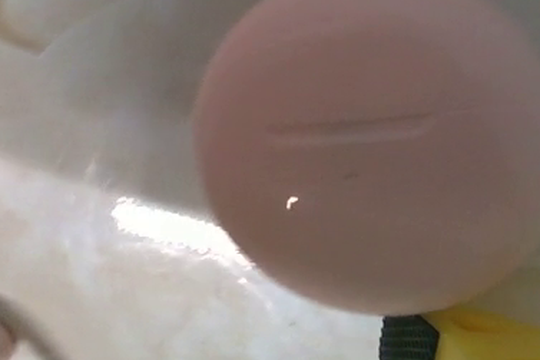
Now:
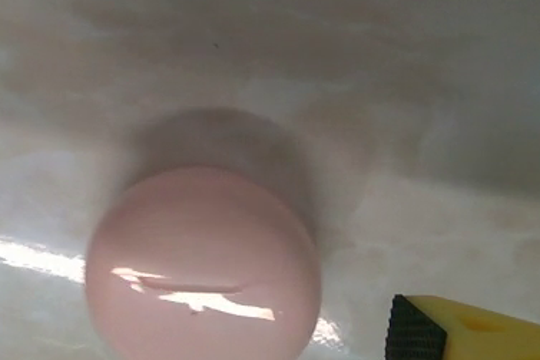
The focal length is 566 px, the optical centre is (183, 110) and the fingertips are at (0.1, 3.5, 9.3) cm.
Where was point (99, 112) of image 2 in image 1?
out of view
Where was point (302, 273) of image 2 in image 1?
[525, 97]
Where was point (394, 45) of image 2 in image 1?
out of view
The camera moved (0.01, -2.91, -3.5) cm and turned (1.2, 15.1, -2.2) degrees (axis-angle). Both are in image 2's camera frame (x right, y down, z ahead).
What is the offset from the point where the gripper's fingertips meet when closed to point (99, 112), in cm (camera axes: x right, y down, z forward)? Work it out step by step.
In image 1: out of view, so can't triangulate
Depth by eye ≈ 12.5 cm
Right of the camera = (x - centre x) · depth / focal length = (99 - 183) · 12.5 / 566 = -1.9 cm
Down from the camera = (y - centre y) · depth / focal length = (112 - 110) · 12.5 / 566 = 0.0 cm
Offset = (right, down, depth) - fingertips = (-1.9, 0.0, 12.5) - (0.1, 3.5, 9.3) = (-2.0, -3.5, 3.2) cm
Between the fingers? no
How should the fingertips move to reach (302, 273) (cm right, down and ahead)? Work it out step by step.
In image 1: (525, 97)
Lens distortion: small
Corrected for the turn = (525, 97) rotated by (-1.2, -15.1, 2.2) degrees = (346, 119)
Disparity in y = 119 - 273 = -154 px
Pixels from centre = 119 - 110 = 9 px
Depth = (focal length · move down - pixels from centre · move ahead) / disparity = (566 · (-2.91) - 9 · (-3.5)) / (-154) = (-1647.06 - (-31.5)) / (-154) = -1615.56 / (-154) = 10.5 cm
Right of the camera = (x - centre x) · depth / focal length = (302 - 183) · 10.5 / 566 = 2.2 cm
Down from the camera = (y - centre y) · depth / focal length = (273 - 110) · 10.5 / 566 = 3.0 cm
Offset = (right, down, depth) - fingertips = (2.2, 3.0, 10.5) - (0.1, 3.5, 9.3) = (2.1, -0.5, 1.2) cm
Between the fingers? maybe
